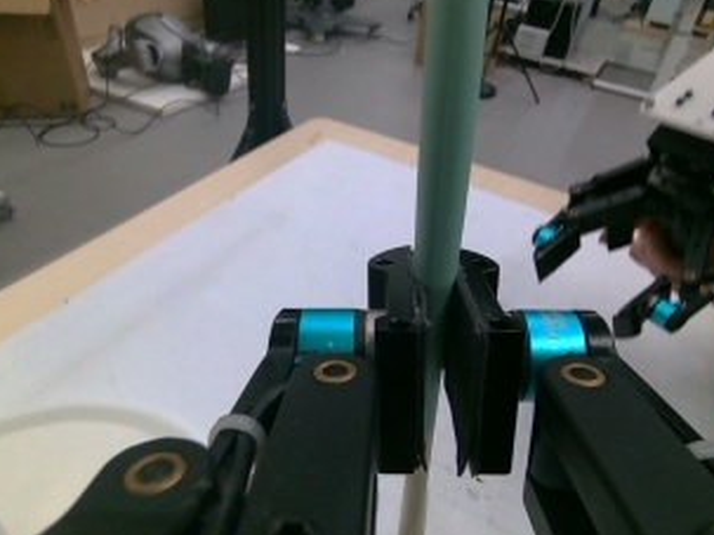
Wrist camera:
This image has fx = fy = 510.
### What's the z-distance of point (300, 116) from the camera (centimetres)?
Maybe 230.8 cm.

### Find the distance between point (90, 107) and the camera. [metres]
Around 2.166 m.

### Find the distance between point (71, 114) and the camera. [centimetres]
About 209.7 cm.

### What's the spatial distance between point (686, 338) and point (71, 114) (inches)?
They're about 90.4 in apart.

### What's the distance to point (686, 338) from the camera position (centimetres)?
About 44.7 cm from the camera.

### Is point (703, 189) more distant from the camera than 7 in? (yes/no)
yes

